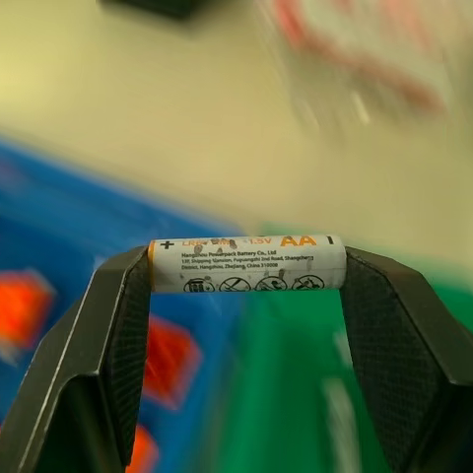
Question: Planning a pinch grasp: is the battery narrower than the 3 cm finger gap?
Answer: Yes

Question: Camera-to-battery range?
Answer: 9.4 cm

